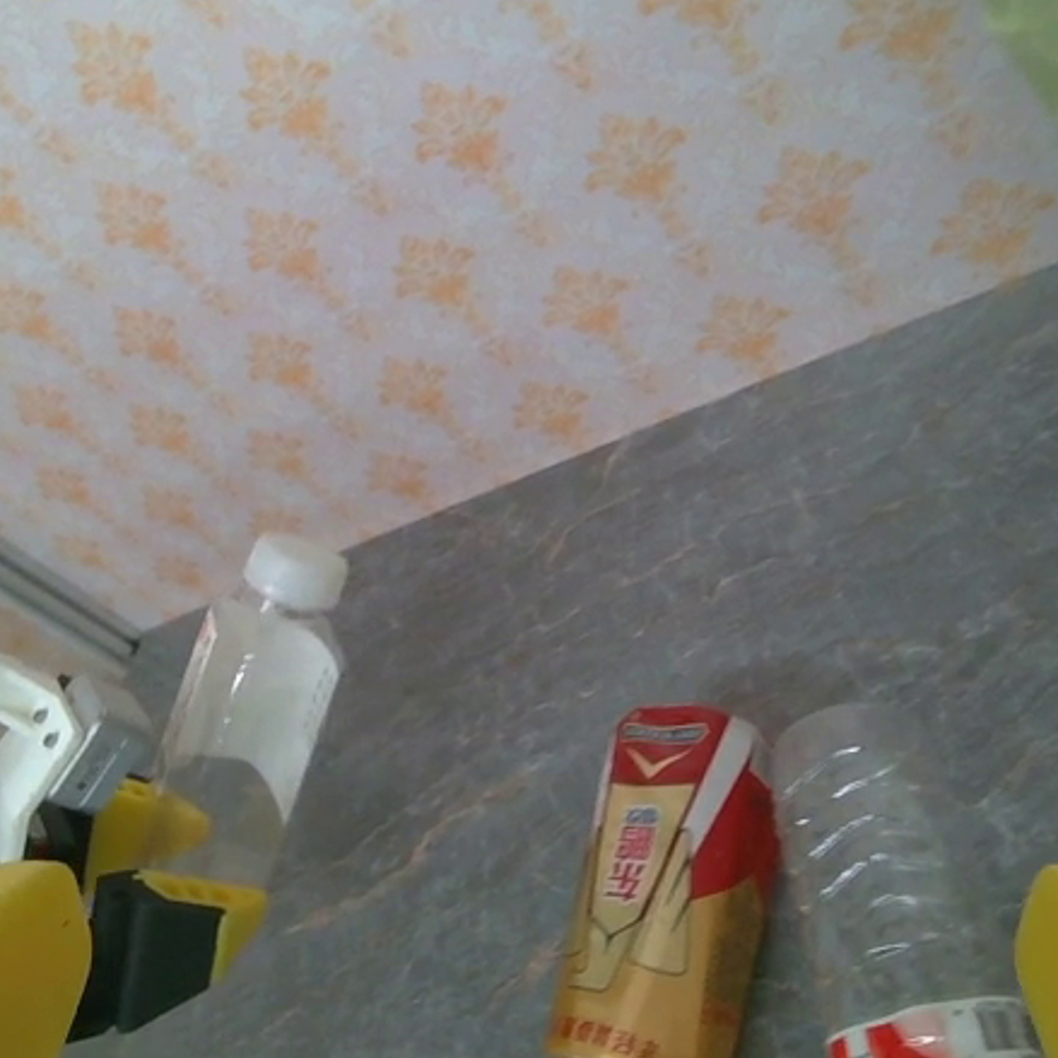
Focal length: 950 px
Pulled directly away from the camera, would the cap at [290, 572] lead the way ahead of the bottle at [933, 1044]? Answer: yes
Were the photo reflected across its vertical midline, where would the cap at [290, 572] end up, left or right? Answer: right
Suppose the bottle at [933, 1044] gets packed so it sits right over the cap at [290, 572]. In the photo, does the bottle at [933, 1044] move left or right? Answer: left
